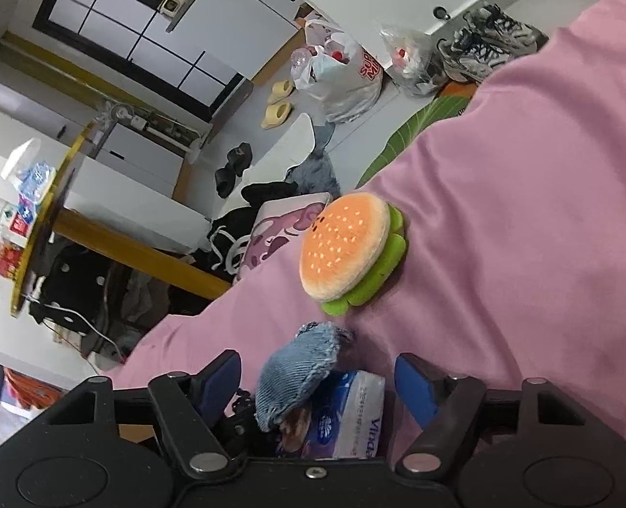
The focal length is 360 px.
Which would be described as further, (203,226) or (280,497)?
(203,226)

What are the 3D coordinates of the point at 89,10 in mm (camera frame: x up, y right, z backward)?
(1890, -1706, -1910)

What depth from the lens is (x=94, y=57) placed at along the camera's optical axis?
2198 millimetres

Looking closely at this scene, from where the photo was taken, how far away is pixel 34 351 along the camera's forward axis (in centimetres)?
119.4

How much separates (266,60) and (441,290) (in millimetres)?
2315

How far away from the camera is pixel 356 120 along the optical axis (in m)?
1.147

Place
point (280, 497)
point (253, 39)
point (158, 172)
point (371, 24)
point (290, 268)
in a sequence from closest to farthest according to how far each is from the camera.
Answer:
point (280, 497) < point (290, 268) < point (371, 24) < point (253, 39) < point (158, 172)

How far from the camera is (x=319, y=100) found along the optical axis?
1106 millimetres

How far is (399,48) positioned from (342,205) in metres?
0.899

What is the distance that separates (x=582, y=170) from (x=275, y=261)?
7.90 inches

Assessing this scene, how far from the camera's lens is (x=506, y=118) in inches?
6.02

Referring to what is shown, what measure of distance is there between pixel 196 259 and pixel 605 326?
136.4 cm

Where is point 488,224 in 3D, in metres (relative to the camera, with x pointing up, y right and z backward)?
(0.013, 0.075, -0.143)

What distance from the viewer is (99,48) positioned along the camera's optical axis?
2.186 m

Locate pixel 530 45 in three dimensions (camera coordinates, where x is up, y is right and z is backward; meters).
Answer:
(0.490, 0.495, -0.625)

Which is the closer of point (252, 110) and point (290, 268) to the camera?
point (290, 268)

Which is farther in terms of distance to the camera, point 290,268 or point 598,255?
point 290,268

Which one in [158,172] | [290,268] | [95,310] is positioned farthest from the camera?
[158,172]

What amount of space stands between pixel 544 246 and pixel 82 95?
10.745 feet

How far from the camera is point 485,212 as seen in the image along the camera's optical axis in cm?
14.6

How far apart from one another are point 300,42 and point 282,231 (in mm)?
1535

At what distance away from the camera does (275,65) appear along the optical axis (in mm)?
2065

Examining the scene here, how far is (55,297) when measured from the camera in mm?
1071
